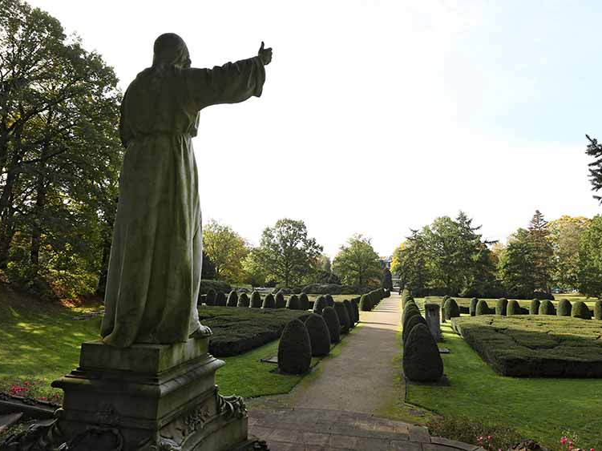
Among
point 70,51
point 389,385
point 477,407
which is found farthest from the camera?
point 70,51

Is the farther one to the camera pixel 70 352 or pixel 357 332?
pixel 357 332

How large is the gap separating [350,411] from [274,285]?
58.4 m

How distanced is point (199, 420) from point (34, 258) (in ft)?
63.3

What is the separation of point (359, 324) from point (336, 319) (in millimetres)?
6896

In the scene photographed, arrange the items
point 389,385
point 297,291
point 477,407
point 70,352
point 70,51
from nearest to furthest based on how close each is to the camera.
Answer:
point 477,407, point 389,385, point 70,352, point 70,51, point 297,291

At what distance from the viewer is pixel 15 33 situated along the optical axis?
1711 cm

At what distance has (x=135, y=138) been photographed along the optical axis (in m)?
3.37

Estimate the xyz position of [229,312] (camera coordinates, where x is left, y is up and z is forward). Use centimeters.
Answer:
(381, -466, 2118)

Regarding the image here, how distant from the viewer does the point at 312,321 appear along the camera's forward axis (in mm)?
12809

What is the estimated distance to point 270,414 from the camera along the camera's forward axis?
6.60 m

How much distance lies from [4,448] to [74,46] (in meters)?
20.0

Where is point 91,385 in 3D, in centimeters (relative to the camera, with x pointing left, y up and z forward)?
(148, -114, 284)

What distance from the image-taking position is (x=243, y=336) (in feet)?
42.8

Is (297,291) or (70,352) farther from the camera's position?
(297,291)

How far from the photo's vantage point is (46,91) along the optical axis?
1810cm

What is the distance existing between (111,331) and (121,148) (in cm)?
1749

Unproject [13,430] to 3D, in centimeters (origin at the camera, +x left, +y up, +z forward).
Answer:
(332, -238, 467)

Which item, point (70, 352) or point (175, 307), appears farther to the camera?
point (70, 352)

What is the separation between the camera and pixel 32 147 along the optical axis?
17272mm

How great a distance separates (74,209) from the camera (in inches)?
743

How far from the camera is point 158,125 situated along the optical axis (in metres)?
3.24

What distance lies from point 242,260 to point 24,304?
114 ft
